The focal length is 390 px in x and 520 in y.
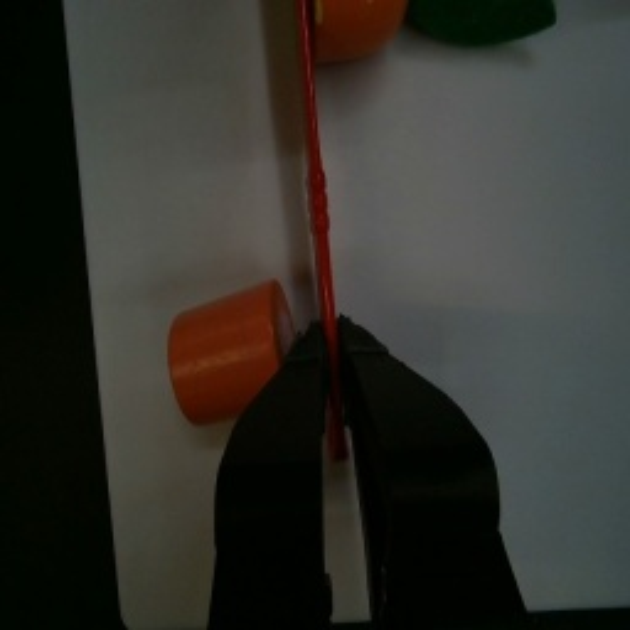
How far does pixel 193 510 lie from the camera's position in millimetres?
170

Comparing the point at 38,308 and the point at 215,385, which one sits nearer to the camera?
the point at 215,385

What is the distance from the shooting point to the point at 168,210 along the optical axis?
170 millimetres

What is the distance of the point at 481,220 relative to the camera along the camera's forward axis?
6.24 inches

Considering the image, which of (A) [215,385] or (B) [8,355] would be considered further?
(B) [8,355]

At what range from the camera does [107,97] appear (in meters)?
0.171

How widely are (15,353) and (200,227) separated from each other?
98mm

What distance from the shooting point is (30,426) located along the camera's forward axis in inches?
6.97

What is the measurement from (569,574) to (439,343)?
9.0 cm

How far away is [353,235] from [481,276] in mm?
54

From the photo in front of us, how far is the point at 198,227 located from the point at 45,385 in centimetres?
9.0

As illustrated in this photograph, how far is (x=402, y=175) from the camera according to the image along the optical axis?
16.0cm

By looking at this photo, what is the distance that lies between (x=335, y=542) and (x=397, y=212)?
0.353 ft

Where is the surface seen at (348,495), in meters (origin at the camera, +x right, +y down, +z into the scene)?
(0.013, 0.058, 0.163)

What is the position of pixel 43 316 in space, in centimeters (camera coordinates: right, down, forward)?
(-12.6, 0.1, 17.6)

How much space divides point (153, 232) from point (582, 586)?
21.3 cm

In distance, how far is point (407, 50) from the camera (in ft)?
0.522

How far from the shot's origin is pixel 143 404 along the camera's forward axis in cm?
17.2

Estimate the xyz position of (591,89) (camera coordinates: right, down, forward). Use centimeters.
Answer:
(11.1, -6.8, 15.5)

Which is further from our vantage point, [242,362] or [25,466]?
[25,466]

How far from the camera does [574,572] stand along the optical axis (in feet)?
0.518
